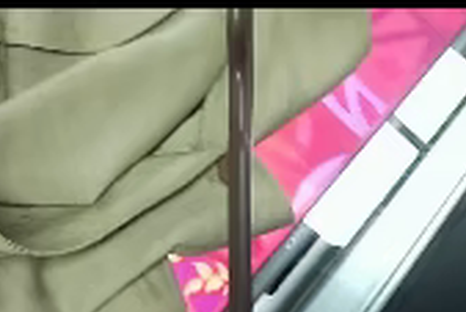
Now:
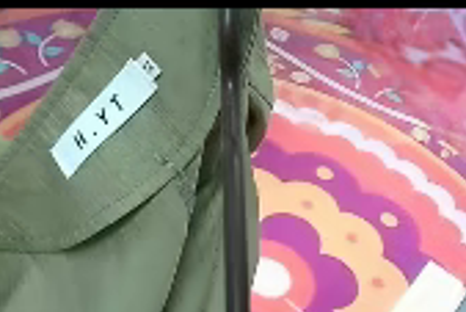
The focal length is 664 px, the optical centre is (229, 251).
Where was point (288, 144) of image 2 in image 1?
out of view
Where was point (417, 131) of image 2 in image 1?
out of view
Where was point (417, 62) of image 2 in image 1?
out of view
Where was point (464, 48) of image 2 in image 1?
out of view
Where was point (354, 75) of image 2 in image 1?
out of view
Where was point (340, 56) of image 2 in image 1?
out of view
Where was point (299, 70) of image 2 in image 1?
out of view
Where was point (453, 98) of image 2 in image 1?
out of view
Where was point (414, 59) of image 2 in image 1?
out of view
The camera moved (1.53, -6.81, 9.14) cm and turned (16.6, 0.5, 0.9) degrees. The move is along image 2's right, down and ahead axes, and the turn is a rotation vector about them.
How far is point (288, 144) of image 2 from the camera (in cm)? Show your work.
In image 1: out of view, so can't triangulate
Depth by eye ≈ 56.2 cm
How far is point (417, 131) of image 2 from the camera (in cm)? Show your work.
In image 1: out of view, so can't triangulate
Depth by eye ≈ 62.4 cm
